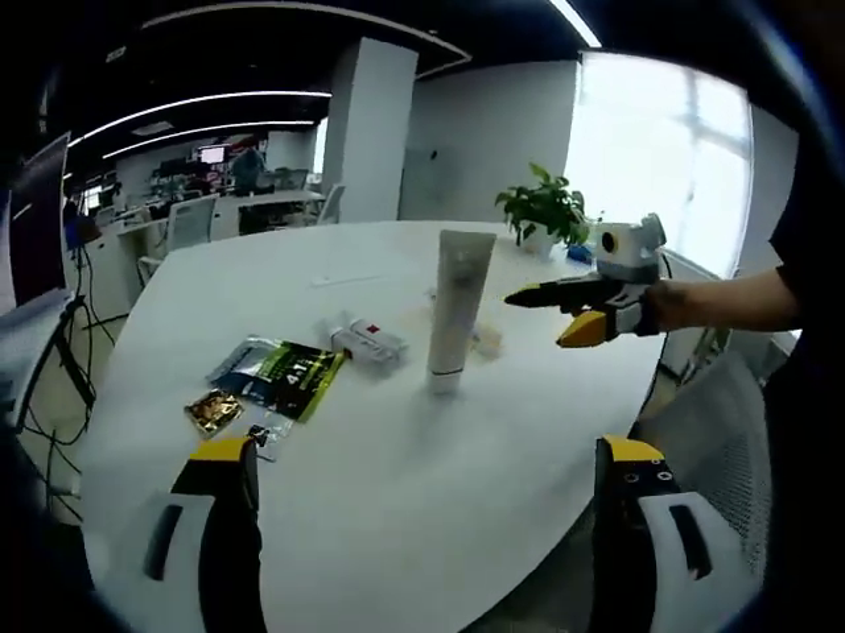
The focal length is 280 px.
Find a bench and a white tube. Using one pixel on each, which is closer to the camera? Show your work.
Bench: at (396, 528), depth: about 17.5 cm
White tube: at (454, 311), depth: about 27.1 cm
Depths: 17.5 < 27.1
Closer: bench
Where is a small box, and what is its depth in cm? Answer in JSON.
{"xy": [370, 342], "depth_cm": 34.9}
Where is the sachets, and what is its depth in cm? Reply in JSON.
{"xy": [283, 375], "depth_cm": 30.4}
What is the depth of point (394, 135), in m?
2.637
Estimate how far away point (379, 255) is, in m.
0.766
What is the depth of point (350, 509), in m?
0.183
